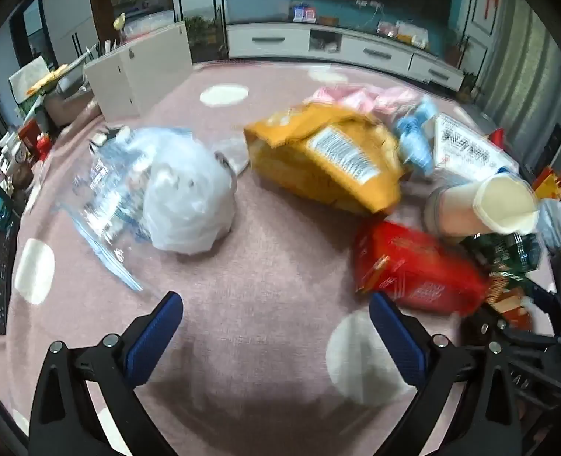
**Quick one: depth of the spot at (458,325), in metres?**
Around 0.120 m

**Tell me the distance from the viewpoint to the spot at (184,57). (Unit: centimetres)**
Around 30.3 cm

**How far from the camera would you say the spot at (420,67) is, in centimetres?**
Around 123.2 cm

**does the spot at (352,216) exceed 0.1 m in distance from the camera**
Yes

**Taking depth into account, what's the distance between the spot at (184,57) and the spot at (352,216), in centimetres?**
Around 40.8 cm

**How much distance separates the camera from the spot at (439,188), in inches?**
Around 5.7 in

